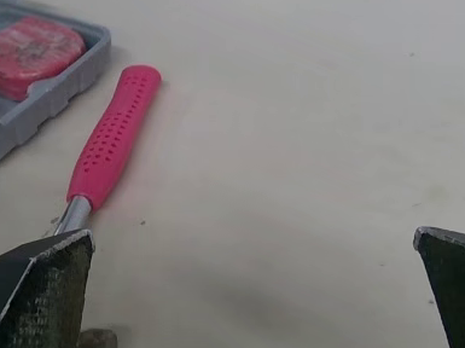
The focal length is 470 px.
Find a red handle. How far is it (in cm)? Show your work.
Pixel: (105, 155)
Edges: (95, 127), (132, 145)
Apparent size = √((132 − 95)² + (145 − 127)²) = 41 px
True size ≈ 2.0 cm
Distance = focal length × true size ÷ apparent size = 470 × 2.0 ÷ 41 = 22.9 cm
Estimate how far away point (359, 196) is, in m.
0.214
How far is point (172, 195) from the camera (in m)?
0.213
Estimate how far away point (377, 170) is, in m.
0.226
